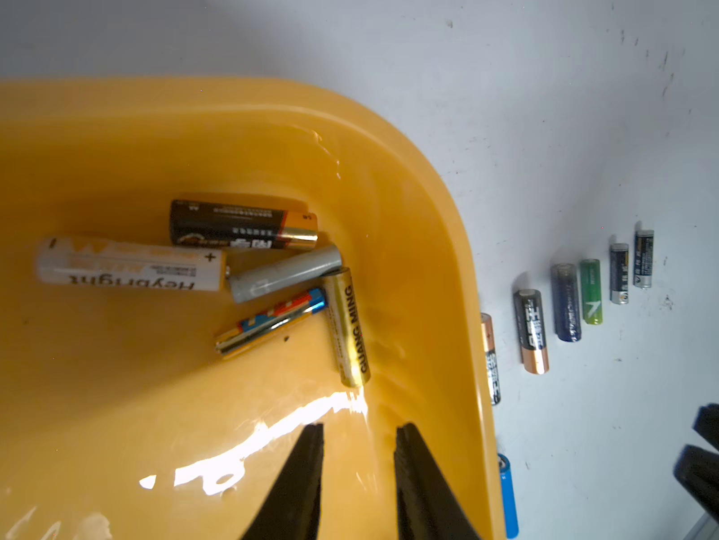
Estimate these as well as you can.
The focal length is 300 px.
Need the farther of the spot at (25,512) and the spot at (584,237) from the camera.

The spot at (584,237).

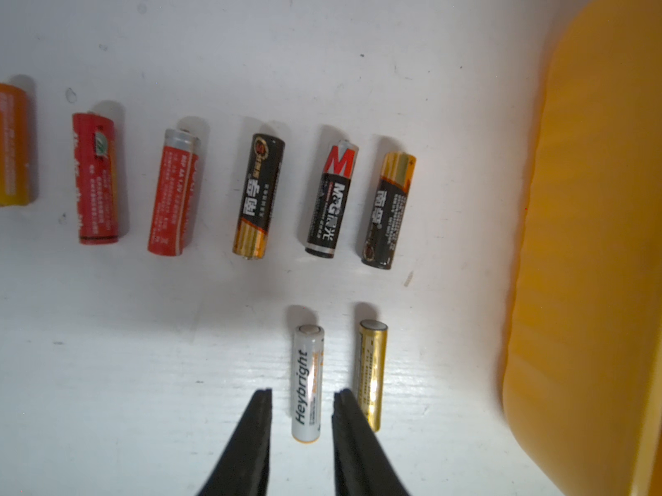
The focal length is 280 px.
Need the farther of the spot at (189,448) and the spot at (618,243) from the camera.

The spot at (189,448).

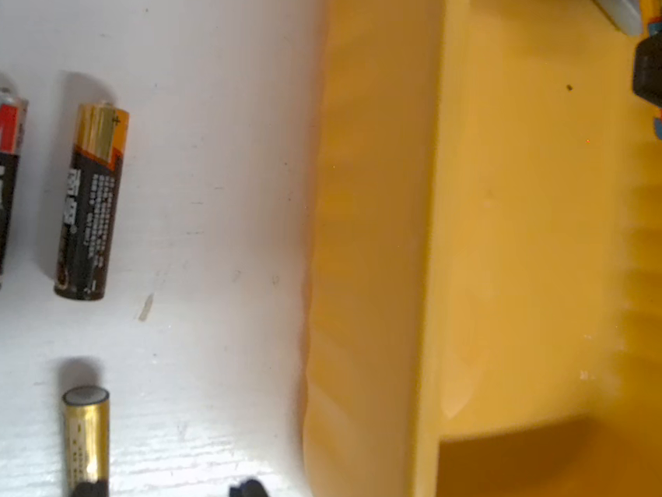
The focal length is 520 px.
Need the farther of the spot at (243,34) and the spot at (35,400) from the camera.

The spot at (243,34).

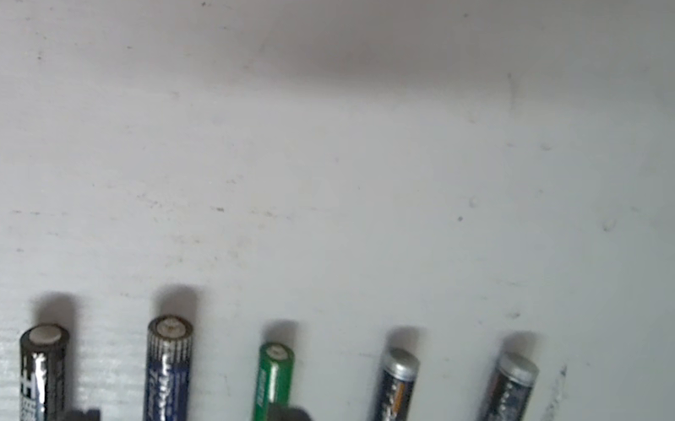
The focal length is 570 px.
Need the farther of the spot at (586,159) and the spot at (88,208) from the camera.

The spot at (586,159).

